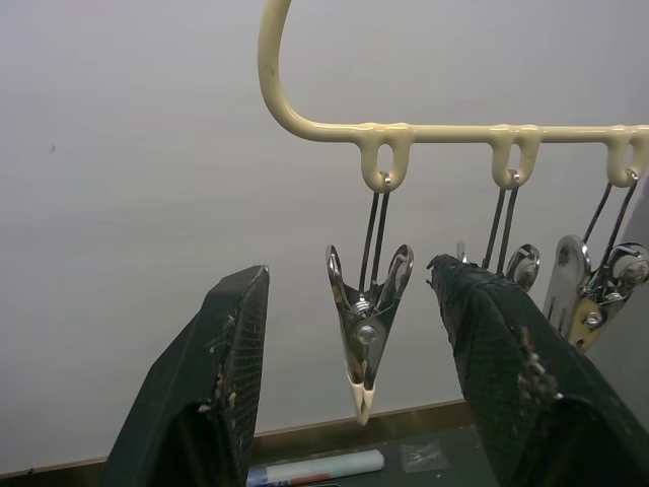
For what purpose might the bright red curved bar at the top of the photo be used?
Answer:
The curved bar is not bright red but cream-coloured, and it serves to suspend the items hanging from it.
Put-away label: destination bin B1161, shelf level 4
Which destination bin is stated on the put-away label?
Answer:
Bin B1161
Can you see whether the spot at pixel (234, 296) or the spot at pixel (378, 186) is farther from the camera?
Answer:
The spot at pixel (378, 186).
So how far away from us is the end clip @ (366, 335) in this picture? Measure in millimeters.
Answer:
Around 135 millimeters.
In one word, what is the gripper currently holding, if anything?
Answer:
Nothing
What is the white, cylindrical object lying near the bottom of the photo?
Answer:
It appears to be a marker pen.
